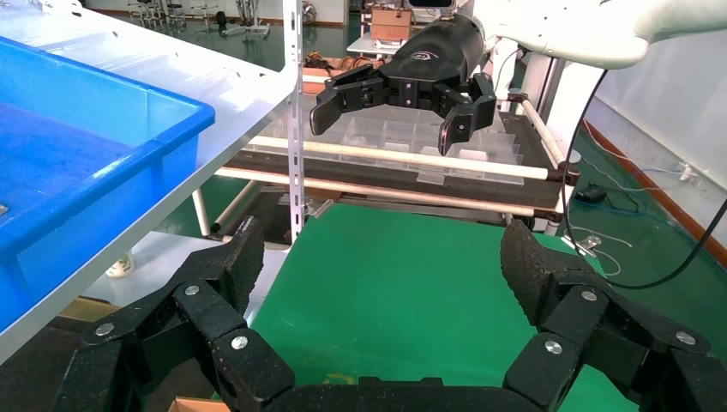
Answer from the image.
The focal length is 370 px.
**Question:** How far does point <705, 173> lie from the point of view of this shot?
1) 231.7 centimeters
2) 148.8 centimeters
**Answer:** 1)

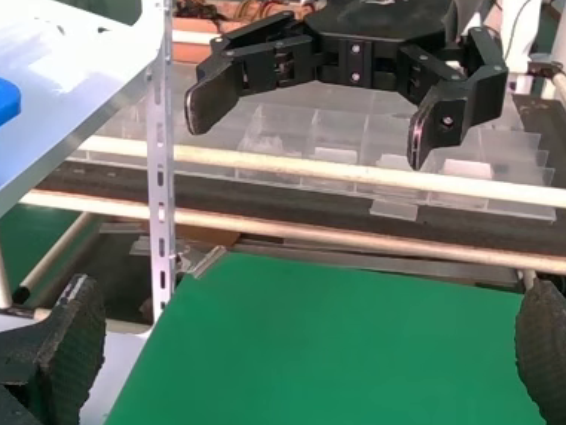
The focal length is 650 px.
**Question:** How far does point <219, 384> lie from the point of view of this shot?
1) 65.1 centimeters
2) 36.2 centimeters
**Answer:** 1)

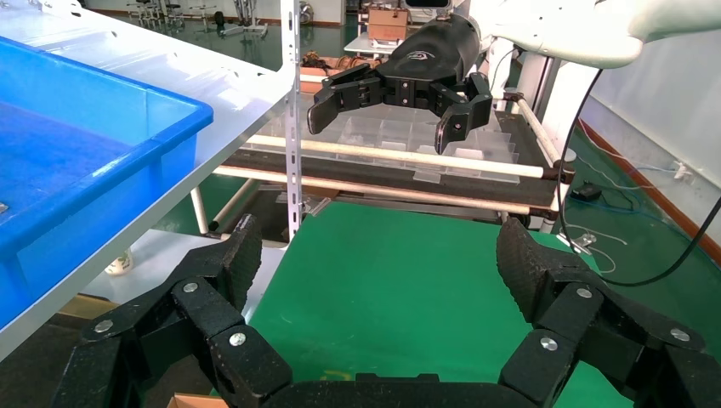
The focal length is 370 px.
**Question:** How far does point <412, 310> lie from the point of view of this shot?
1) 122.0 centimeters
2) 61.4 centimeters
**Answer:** 2)

